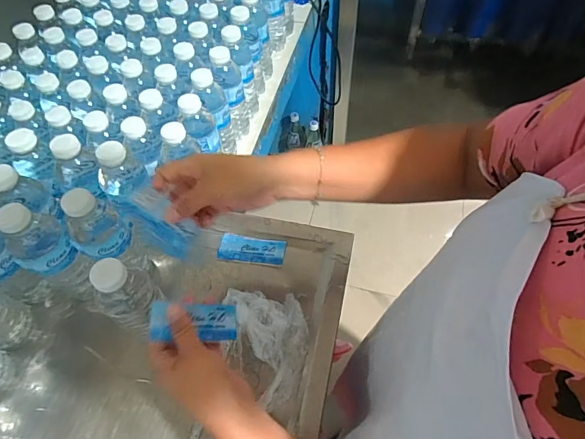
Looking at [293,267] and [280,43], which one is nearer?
[293,267]

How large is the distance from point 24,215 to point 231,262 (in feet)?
0.827

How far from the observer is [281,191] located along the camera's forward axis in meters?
0.400

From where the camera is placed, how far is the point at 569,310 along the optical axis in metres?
0.207

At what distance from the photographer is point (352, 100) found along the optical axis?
1.999 metres

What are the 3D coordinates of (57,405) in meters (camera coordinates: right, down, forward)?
(-0.336, 0.266, 0.568)

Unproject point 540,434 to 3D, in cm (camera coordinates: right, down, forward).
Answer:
(12.1, 10.5, 19.3)

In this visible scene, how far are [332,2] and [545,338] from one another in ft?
3.864

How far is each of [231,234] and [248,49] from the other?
0.340 metres

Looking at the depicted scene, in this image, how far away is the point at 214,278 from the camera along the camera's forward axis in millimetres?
553

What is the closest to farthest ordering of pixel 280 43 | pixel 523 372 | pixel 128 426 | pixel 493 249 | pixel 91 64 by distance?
pixel 523 372 < pixel 493 249 < pixel 128 426 < pixel 91 64 < pixel 280 43

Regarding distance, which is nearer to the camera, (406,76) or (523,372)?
(523,372)

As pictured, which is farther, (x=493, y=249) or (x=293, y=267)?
(x=293, y=267)

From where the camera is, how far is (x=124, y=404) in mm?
472

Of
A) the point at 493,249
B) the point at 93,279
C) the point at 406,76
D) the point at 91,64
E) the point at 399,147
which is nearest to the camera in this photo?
the point at 493,249

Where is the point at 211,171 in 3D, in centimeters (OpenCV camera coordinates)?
(-7.8, -4.6, 38.2)

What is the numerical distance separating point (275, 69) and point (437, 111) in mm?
1457

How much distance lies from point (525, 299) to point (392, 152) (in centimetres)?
21.3

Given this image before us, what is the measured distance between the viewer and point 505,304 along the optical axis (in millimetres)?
241

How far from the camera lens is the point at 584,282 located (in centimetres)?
20.5

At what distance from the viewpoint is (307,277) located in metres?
0.550

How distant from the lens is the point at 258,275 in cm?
55.6

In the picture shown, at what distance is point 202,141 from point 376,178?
28.8cm
